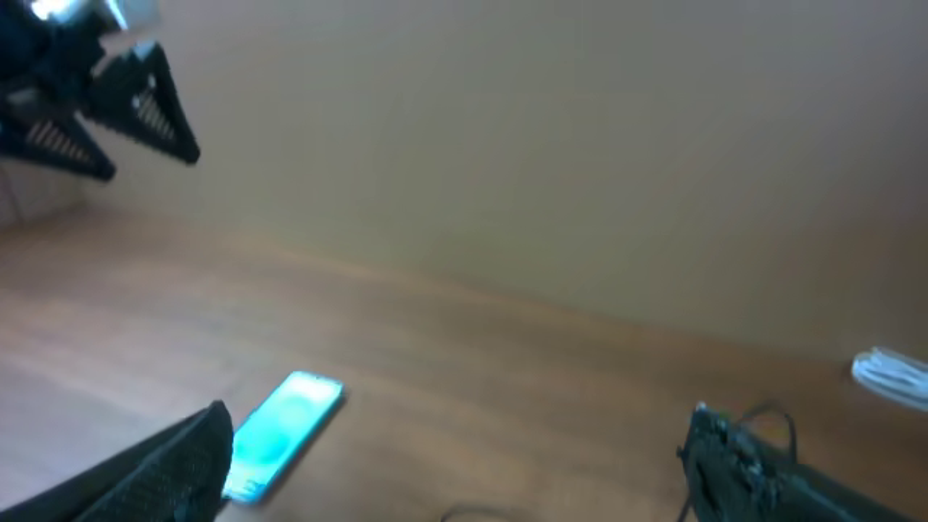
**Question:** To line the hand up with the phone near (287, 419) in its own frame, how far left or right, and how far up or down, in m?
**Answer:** 0.174 left, 0.270 down

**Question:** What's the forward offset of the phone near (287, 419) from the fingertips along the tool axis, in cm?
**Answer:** 28.8

